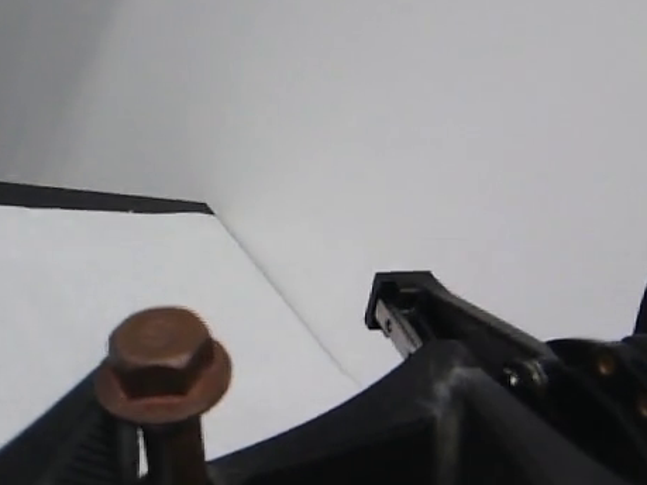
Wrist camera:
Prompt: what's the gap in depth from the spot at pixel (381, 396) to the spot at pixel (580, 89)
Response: 21.0 in.

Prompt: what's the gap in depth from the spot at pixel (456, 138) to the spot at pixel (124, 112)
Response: 7.9 in.

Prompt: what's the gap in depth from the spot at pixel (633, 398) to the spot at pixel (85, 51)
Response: 32.1 in.

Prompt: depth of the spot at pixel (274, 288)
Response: 33.7 in.

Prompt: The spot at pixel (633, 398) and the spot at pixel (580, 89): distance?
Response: 23.3 in.

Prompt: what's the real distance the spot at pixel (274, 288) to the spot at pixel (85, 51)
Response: 17.4 in.

